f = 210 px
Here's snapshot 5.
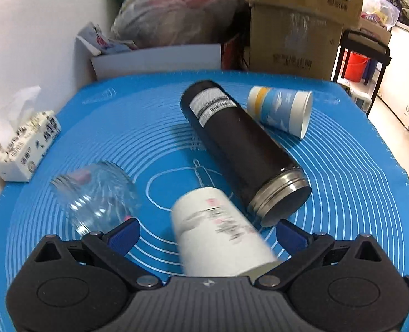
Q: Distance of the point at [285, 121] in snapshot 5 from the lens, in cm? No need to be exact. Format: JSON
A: {"answer_cm": 26}
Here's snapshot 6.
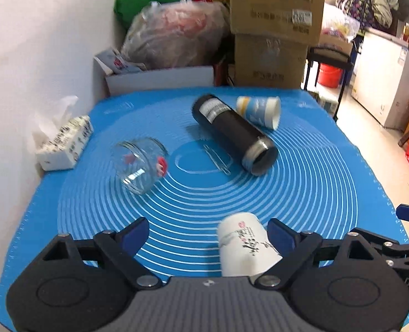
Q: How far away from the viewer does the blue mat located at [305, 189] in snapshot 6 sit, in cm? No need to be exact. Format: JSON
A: {"answer_cm": 30}
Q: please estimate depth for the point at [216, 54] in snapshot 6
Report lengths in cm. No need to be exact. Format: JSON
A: {"answer_cm": 66}
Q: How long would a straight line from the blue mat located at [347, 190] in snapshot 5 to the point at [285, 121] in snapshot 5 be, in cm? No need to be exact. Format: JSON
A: {"answer_cm": 12}
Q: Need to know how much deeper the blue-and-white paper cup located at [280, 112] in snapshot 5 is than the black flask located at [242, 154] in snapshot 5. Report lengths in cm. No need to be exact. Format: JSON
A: {"answer_cm": 7}
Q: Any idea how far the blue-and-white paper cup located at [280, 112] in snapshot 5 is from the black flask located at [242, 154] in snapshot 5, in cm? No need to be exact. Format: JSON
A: {"answer_cm": 12}
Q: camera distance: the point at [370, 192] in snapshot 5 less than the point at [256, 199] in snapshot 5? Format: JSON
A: {"answer": false}
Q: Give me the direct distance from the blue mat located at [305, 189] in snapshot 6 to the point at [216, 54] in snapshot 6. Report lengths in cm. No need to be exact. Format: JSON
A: {"answer_cm": 57}
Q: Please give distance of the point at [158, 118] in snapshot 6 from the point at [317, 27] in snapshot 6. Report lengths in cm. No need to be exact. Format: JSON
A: {"answer_cm": 51}
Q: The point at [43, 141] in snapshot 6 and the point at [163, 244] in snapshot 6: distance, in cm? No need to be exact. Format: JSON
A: {"answer_cm": 34}
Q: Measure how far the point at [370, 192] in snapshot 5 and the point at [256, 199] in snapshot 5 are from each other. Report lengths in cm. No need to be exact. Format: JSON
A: {"answer_cm": 18}
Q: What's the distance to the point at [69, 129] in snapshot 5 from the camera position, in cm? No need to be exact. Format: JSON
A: {"answer_cm": 33}
